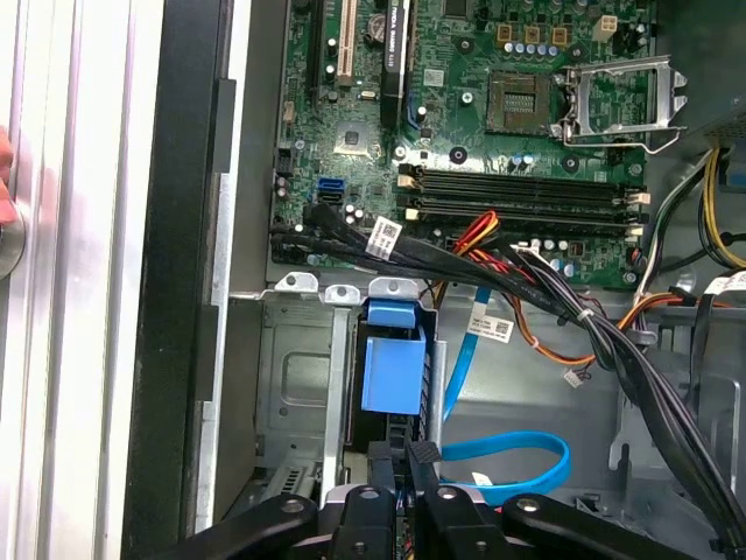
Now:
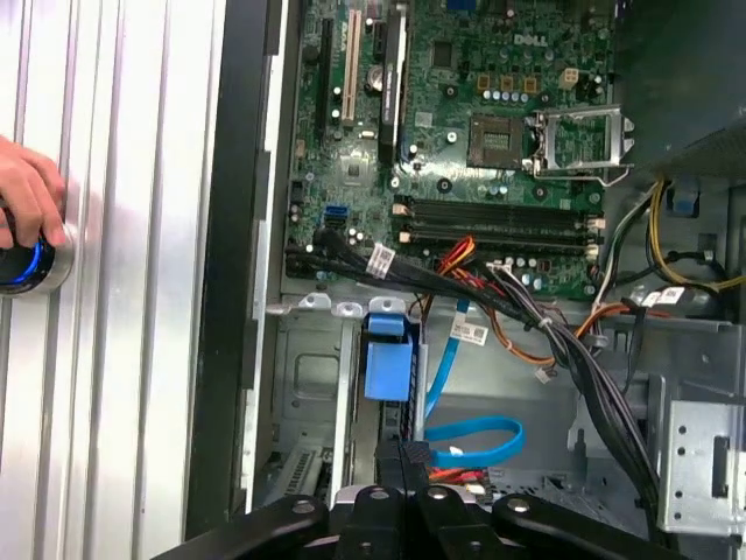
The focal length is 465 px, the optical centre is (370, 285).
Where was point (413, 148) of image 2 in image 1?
[421, 110]
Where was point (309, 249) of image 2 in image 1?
[298, 228]
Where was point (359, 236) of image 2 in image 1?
[358, 213]
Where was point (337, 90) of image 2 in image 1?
[332, 42]
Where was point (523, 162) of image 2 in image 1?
[551, 128]
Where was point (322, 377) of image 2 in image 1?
[314, 380]
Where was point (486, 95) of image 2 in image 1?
[508, 48]
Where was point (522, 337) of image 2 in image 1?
[552, 334]
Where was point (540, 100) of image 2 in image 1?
[570, 55]
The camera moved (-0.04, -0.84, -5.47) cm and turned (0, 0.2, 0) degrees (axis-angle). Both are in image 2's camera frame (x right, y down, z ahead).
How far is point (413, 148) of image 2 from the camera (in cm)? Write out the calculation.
Match in image 1: (421, 110)
Lens distortion: small
Corrected for the turn = (421, 110) rotated by (0, -0.2, 0) degrees = (419, 110)
Parallax in y = 110 - 148 = -38 px
Pixels from centre = 110 - 285 = -175 px
Depth = (focal length * move down - pixels from centre * move ahead) / parallax = (465 * (-0.84) - (-175) * (-5.47)) / (-38) = (-390.6 - 957.25) / (-38) = -1347.85 / (-38) = 35.5 cm
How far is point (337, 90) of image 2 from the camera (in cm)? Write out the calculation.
Match in image 1: (332, 42)
Lens distortion: small
Corrected for the turn = (332, 42) rotated by (0, -0.2, 0) degrees = (330, 42)
Parallax in y = 42 - 90 = -48 px
Pixels from centre = 42 - 285 = -243 px
Depth = (focal length * move down - pixels from centre * move ahead) / parallax = (465 * (-0.84) - (-243) * (-5.47)) / (-48) = (-390.6 - 1329.21) / (-48) = -1719.81 / (-48) = 35.8 cm
